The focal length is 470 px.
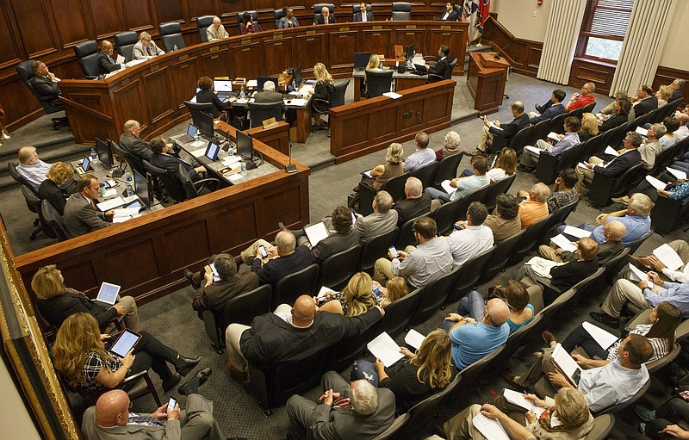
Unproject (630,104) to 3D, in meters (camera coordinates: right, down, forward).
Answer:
(4.38, -1.77, 7.26)

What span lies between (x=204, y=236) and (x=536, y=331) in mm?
3239

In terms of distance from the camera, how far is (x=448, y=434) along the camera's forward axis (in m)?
3.14

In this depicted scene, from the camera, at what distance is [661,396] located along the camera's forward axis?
12.4 feet

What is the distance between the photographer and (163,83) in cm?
816

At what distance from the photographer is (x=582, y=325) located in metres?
3.75

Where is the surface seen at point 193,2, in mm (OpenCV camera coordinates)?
(-3350, -4830, 10484)

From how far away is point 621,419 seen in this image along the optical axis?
358cm

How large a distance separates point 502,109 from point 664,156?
3847mm

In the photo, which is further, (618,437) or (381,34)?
(381,34)

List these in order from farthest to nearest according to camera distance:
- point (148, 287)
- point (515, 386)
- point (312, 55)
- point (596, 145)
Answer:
point (312, 55)
point (596, 145)
point (148, 287)
point (515, 386)

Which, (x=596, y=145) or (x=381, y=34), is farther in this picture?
(x=381, y=34)

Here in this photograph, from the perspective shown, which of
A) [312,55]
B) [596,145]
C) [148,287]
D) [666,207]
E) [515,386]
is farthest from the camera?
[312,55]

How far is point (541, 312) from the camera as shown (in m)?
3.57

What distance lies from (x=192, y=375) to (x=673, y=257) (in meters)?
4.44

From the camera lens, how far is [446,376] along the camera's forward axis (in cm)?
290

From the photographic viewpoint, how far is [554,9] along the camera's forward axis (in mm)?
11516

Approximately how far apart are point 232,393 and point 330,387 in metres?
1.05

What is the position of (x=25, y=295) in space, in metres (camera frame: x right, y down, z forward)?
(-1.20, 0.28, 1.77)

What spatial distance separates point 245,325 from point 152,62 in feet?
18.8

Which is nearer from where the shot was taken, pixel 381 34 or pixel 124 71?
pixel 124 71

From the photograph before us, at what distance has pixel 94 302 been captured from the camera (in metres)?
3.82

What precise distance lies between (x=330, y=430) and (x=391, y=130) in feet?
20.1
